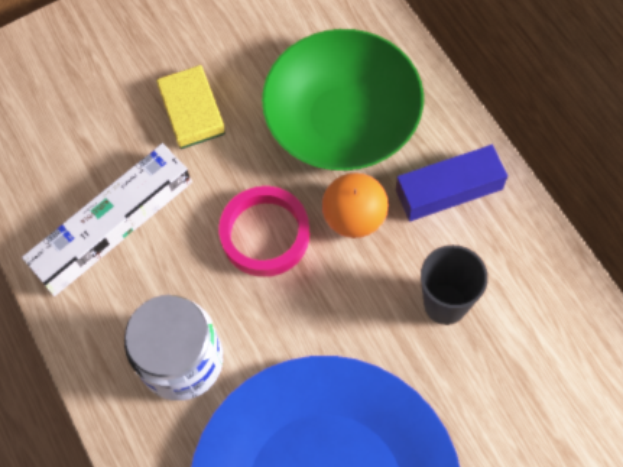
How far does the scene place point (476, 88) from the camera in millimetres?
1557

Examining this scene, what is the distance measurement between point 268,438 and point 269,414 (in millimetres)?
24

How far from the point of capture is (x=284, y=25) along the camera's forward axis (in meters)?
1.20

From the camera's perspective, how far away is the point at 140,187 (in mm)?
1088

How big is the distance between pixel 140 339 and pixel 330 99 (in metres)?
0.37

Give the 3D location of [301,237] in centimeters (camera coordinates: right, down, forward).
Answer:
(-1.1, 0.5, 107.4)

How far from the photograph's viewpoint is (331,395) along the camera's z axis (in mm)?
1026

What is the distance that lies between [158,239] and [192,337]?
17.9 cm

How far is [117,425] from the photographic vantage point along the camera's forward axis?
1.03 metres

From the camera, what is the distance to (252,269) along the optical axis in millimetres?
1067

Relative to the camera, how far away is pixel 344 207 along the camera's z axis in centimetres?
104.6

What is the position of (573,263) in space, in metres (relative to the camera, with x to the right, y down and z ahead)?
(0.279, 0.032, 1.080)

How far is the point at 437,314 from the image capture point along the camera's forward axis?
1.02m

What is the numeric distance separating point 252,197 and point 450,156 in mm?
229

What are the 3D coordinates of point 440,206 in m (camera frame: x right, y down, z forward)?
(0.139, -0.030, 1.090)

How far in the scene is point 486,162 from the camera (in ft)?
3.56
